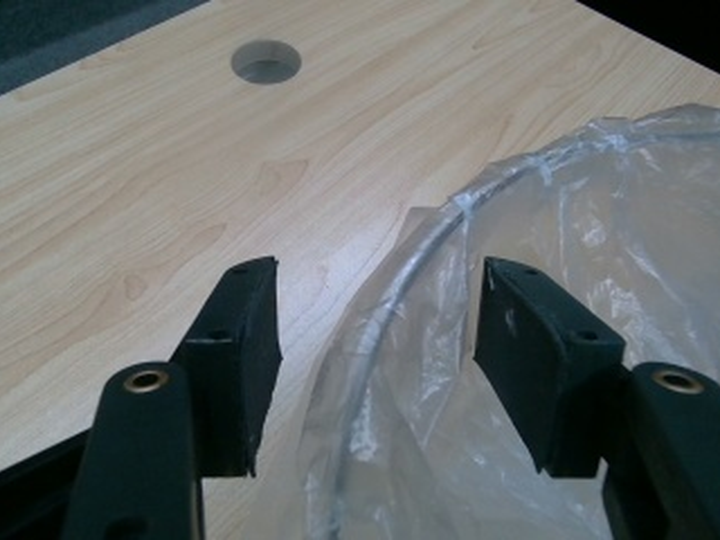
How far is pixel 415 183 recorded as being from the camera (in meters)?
0.300

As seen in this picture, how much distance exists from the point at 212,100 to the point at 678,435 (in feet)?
1.059

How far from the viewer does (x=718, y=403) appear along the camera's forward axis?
64mm

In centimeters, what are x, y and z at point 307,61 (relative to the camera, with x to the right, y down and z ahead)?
(-3.8, -15.0, 34.9)

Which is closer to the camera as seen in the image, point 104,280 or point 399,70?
point 104,280

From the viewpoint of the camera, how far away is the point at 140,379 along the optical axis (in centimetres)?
6.7

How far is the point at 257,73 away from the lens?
0.338 metres

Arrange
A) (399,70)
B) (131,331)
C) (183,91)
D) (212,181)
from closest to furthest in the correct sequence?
(131,331) → (212,181) → (183,91) → (399,70)

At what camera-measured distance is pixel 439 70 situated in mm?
358

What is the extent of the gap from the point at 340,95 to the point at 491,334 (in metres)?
0.274

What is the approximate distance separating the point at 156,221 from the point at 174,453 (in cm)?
23.7

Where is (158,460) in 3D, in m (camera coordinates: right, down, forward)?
(-0.022, 0.021, 0.052)

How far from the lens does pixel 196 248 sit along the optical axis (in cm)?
26.0

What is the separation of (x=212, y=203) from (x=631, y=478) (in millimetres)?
250

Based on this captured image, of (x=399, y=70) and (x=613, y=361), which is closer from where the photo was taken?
(x=613, y=361)

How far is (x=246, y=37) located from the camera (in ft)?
1.173

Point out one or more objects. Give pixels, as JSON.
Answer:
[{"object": "bag-lined bowl", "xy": [640, 226]}]

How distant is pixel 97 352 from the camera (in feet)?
0.738
